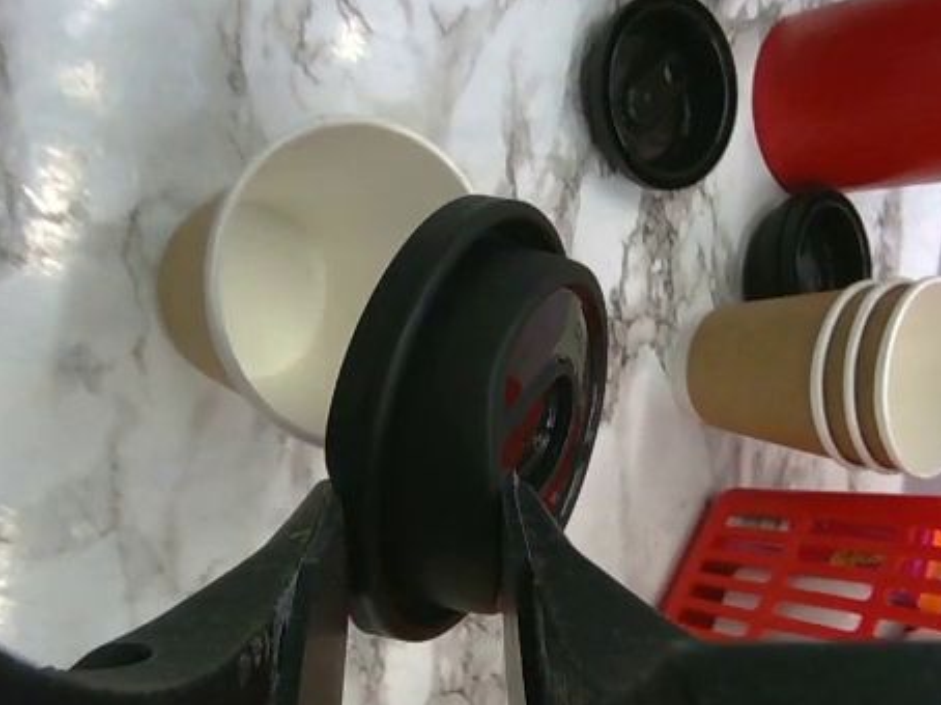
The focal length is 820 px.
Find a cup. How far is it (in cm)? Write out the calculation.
Pixel: (919, 376)
Endpoints: (918, 283), (918, 475)
Apparent size = 475 - 283 = 192 px
Actual size ~ 8.2 cm
Distance = focal length * actual size / apparent size = 820 * 8.2 / 192 = 35.0 cm
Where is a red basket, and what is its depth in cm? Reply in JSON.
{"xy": [821, 567], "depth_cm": 37.2}
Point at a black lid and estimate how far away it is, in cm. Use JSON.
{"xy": [656, 71], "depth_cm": 39.3}
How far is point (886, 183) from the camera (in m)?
0.446
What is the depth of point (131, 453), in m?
0.271
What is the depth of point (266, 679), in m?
0.066
